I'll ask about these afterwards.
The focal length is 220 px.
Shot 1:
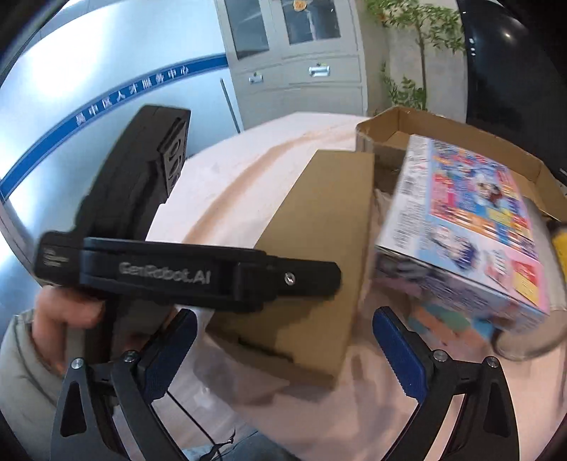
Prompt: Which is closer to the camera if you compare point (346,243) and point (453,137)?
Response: Point (346,243), it seems.

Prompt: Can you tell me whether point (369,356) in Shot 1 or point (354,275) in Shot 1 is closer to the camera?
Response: Going with point (354,275) in Shot 1.

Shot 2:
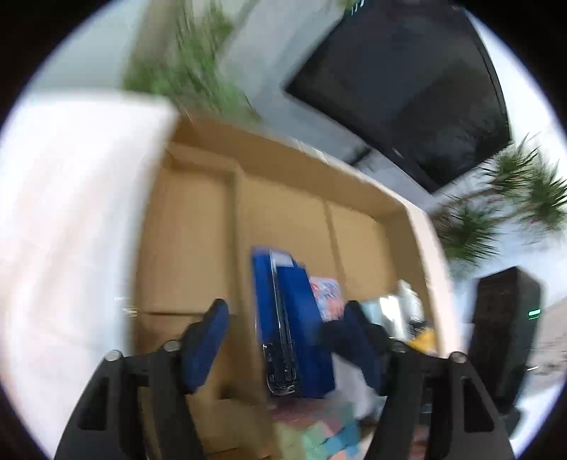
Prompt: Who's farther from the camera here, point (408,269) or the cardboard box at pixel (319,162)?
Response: Point (408,269) lies farther out.

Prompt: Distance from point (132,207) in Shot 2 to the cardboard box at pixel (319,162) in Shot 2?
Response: That's roughly 0.278 metres.

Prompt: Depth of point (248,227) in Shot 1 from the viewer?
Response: Its depth is about 0.379 metres.

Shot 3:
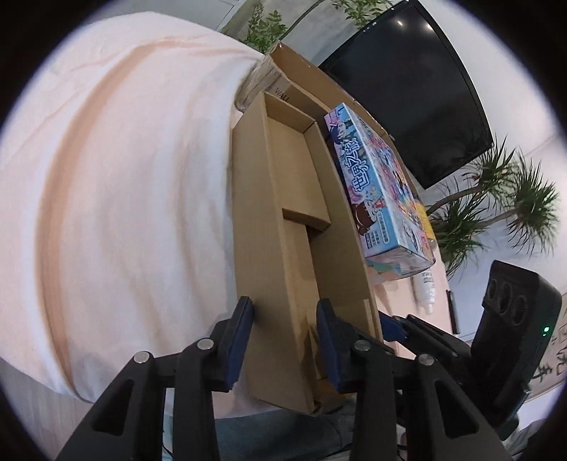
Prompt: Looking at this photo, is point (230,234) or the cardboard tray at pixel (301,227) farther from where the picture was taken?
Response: The cardboard tray at pixel (301,227) lies farther out.

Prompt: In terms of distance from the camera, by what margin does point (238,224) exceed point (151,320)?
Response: Point (238,224) is farther by 0.054 metres.

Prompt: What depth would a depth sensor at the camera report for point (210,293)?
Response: The depth is 0.129 metres.

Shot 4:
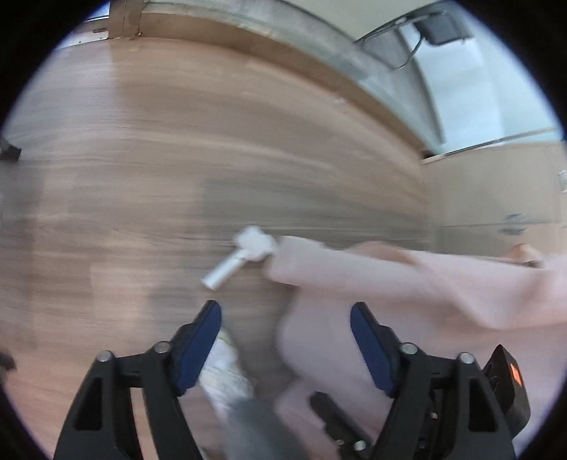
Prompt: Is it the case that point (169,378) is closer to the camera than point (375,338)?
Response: yes

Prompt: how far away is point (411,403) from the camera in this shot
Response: Roughly 0.039 metres.

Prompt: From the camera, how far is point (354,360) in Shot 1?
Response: Its depth is about 0.209 metres.

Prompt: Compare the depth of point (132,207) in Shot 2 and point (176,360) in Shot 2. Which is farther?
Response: Looks like point (132,207) in Shot 2.

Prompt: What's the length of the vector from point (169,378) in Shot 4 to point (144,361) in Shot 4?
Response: Just about 0.011 metres.

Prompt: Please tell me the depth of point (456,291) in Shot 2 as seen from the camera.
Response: The camera is 1.253 metres from point (456,291) in Shot 2.

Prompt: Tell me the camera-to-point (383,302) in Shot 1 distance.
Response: Somewhere near 0.248 metres.

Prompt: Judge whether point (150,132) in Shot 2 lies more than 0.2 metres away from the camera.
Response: yes

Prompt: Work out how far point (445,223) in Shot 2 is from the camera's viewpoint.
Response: Roughly 1.174 metres from the viewpoint.

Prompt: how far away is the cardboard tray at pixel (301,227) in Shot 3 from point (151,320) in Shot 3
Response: Close to 0.132 metres.

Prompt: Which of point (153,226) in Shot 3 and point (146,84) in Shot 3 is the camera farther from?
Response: Point (146,84) in Shot 3 is more distant.

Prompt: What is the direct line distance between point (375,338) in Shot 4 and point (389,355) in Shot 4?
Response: Somewhere around 0.013 metres.

